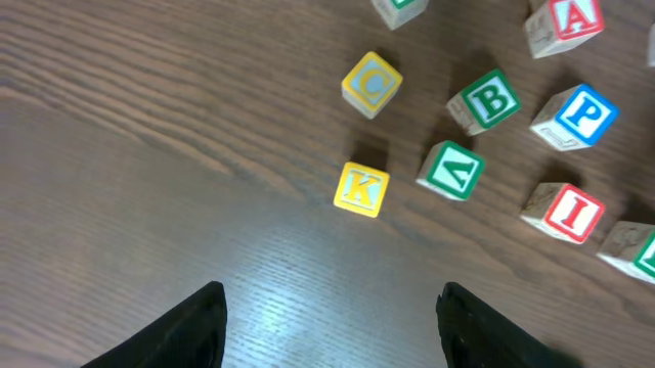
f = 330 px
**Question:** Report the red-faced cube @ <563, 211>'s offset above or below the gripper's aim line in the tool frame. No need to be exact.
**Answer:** Down 0.04 m.

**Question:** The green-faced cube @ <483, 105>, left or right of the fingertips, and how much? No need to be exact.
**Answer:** Right 0.10 m.

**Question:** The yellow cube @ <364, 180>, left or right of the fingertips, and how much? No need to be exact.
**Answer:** Right 0.02 m.

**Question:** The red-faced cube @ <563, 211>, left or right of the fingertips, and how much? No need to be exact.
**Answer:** Right 0.15 m.

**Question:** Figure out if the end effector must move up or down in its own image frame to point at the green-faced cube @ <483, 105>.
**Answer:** Up.

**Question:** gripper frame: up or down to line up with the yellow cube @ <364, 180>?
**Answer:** Down.

